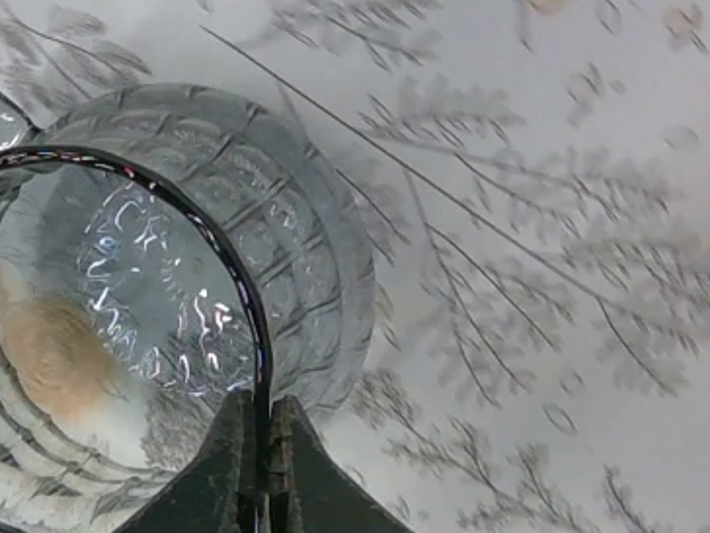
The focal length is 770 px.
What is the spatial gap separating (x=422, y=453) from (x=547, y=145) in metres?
0.096

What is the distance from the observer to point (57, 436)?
0.212 metres

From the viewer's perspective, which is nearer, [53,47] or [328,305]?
[328,305]

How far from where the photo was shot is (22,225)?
200mm

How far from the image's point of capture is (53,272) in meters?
0.218

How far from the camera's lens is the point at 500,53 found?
0.216 meters

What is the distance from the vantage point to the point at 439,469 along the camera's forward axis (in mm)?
232

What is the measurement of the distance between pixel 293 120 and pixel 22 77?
0.081 metres

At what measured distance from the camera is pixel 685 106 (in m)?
0.217

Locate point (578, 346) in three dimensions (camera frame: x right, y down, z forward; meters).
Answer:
(0.064, 0.023, 0.226)

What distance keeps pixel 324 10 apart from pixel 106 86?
6.6cm

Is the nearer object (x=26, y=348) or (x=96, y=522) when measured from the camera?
(x=96, y=522)

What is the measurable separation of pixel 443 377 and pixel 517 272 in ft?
0.122

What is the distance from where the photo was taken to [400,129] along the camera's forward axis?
0.219 meters

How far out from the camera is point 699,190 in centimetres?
21.9

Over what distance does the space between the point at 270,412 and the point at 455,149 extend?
111mm

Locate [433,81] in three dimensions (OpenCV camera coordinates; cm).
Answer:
(2.1, -5.0, 21.7)

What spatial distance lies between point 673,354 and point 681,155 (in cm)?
5.5

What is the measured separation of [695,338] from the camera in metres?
0.225

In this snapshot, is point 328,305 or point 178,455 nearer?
point 328,305

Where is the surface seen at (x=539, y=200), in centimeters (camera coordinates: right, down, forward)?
(5.1, -1.8, 22.1)
